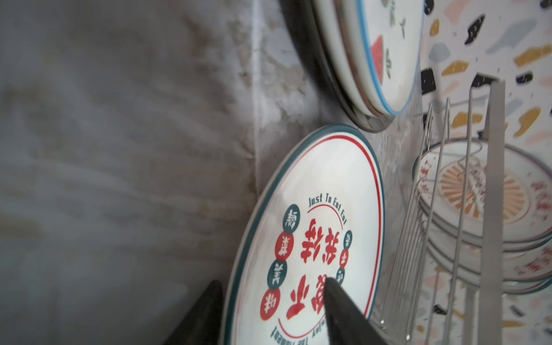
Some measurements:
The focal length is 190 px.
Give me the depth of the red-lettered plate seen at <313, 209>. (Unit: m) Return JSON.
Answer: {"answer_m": 0.134}
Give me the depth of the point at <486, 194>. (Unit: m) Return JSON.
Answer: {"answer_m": 0.223}
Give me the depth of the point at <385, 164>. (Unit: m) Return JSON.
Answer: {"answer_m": 0.265}
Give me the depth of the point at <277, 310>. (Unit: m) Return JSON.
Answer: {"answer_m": 0.112}
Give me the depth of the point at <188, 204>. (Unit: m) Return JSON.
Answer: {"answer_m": 0.082}
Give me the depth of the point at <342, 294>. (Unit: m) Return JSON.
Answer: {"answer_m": 0.081}
